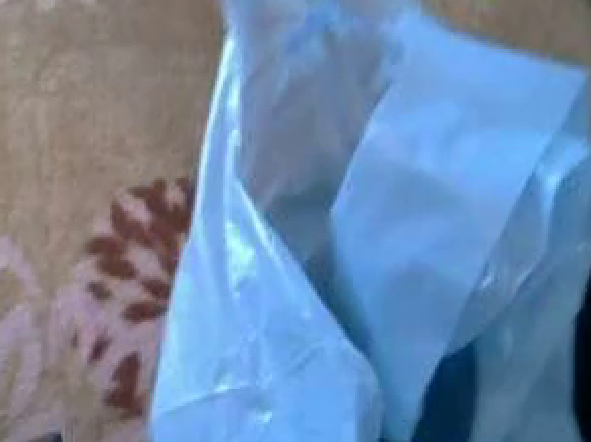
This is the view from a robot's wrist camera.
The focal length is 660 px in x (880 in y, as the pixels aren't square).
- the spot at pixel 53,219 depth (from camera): 0.559 m
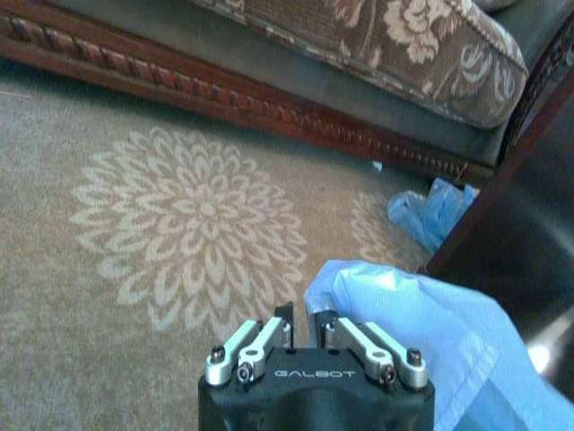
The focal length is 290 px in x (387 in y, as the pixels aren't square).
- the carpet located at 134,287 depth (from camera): 0.423 m
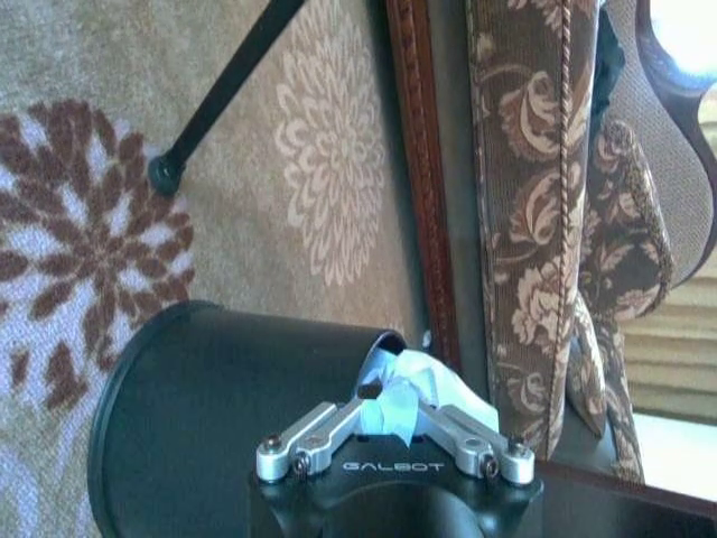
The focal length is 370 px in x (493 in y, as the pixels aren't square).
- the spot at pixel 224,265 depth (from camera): 0.489 m
